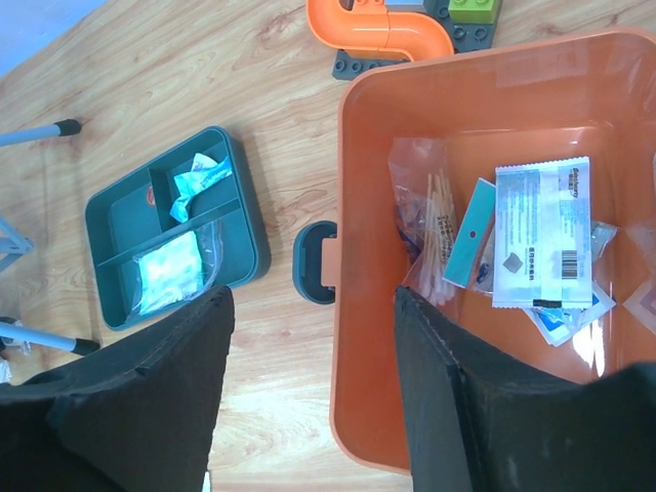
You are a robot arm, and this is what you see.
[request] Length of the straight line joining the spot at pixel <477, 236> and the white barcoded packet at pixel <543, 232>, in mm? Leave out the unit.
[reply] 43
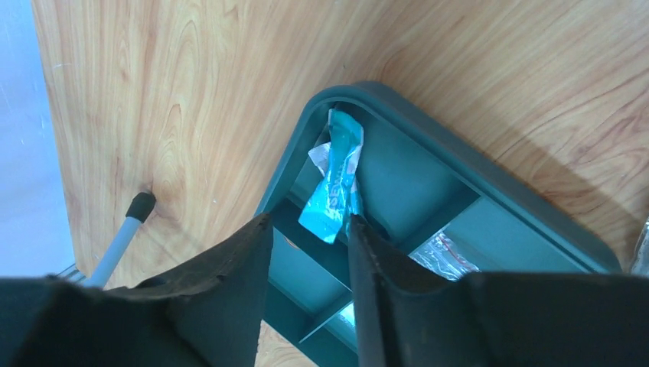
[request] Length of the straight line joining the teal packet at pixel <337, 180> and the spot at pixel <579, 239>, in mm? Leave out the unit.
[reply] 103
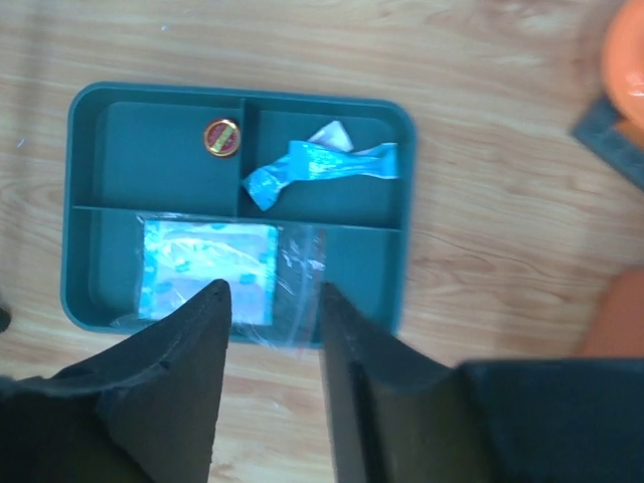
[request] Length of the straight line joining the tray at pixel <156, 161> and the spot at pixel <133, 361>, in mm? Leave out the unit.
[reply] 233
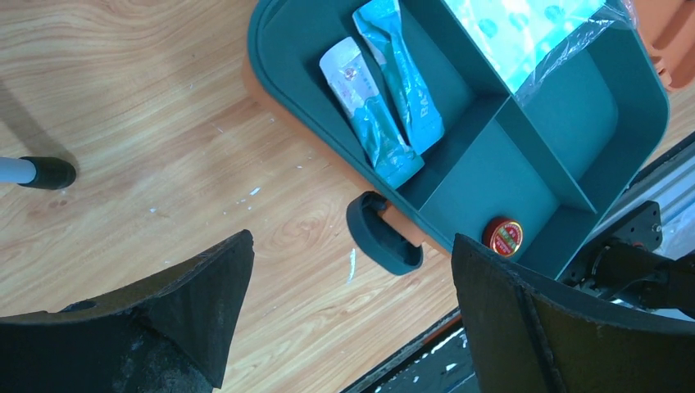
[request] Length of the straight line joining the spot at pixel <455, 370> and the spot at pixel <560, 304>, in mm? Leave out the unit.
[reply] 356
